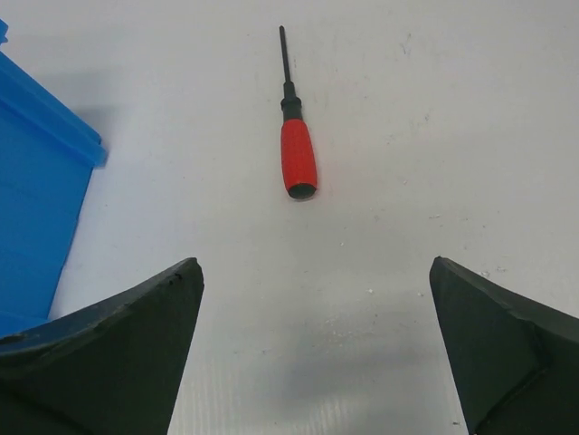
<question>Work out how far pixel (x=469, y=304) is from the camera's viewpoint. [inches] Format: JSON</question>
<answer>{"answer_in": 4.3}</answer>
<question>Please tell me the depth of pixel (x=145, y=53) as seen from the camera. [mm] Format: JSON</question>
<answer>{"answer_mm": 370}</answer>
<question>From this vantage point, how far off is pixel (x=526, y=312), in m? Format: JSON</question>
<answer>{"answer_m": 0.087}</answer>
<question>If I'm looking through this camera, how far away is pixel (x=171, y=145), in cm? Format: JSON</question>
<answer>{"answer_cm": 32.1}</answer>
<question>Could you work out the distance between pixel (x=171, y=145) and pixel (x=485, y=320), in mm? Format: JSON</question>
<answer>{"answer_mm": 279}</answer>
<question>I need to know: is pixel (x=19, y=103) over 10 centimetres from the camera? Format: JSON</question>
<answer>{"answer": true}</answer>
